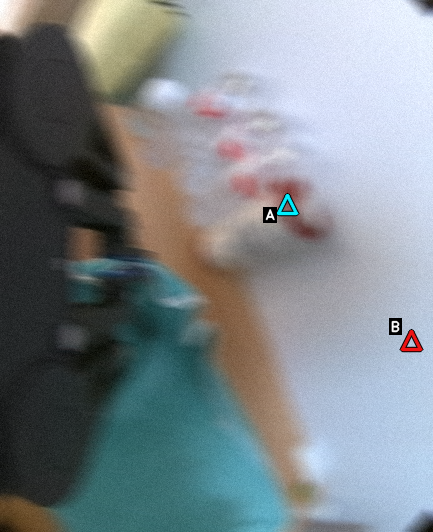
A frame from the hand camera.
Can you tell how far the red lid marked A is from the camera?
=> 26.4 cm
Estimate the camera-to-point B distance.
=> 26.2 cm
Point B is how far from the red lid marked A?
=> 27.9 cm
